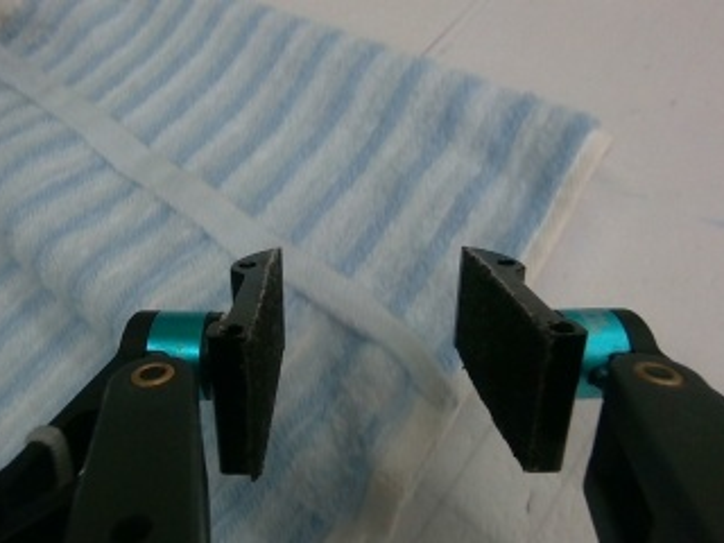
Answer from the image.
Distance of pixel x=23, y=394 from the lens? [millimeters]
117 mm
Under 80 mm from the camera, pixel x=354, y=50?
no
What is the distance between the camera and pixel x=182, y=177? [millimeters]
163 mm
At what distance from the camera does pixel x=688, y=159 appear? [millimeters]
161 mm
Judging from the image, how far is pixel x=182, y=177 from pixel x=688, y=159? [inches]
6.4 in
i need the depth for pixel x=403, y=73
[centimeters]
17.8 cm
